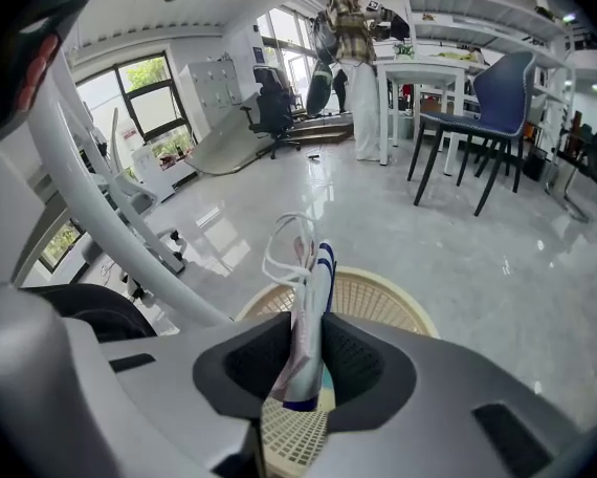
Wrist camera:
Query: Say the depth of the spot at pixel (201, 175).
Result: Approximately 247.9 cm
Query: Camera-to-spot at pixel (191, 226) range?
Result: Approximately 110.5 cm
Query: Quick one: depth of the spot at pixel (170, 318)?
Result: Approximately 53.3 cm
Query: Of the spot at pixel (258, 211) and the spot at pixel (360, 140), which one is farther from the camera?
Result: The spot at pixel (360, 140)
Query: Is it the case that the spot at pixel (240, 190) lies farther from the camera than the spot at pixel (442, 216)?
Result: Yes
